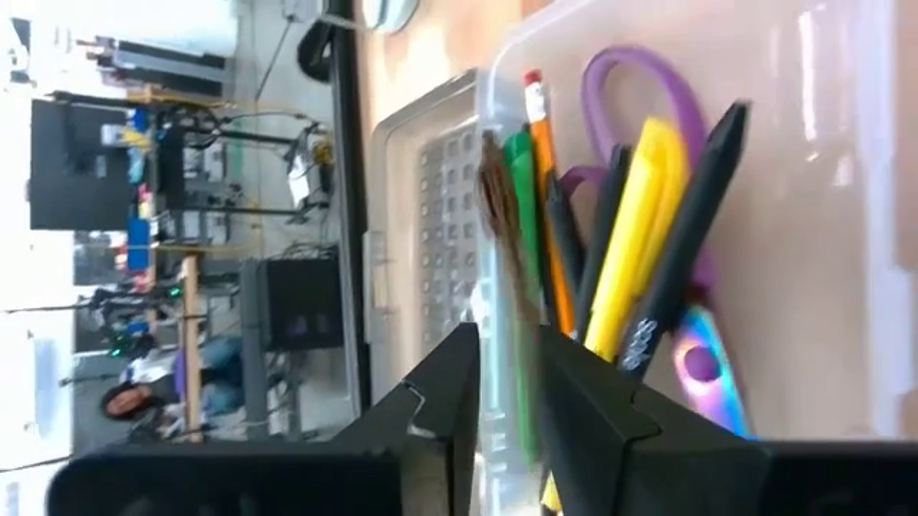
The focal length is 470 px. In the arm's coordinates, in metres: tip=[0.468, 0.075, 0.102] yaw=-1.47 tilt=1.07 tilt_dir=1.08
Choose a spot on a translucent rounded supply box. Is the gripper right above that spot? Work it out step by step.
Translucent rounded supply box: at (846, 215)
Where the gripper would land: (650, 342)
Offset right in the image ≈ 0.042 m
Offset up in the image ≈ 0.035 m
Image right, in the arm's axes = (cos(yaw), sin(yaw)) = (cos(-1.47), sin(-1.47)) = (0.101, -0.995)
Image up, in the arm's axes = (-sin(yaw), cos(yaw)) = (0.995, 0.101)
Move = offset right × image right + offset up × image up = 0.042 × (0.101, -0.995) + 0.035 × (0.995, 0.101) = (0.039, -0.038) m
Goal = tip + move = (0.468, 0.075) + (0.039, -0.038) = (0.507, 0.037) m
Length of the move = √(0.039² + (-0.038)²) = 0.054 m
Lined up (within 0.02 m)? 0.054 ≥ 0.02, so no
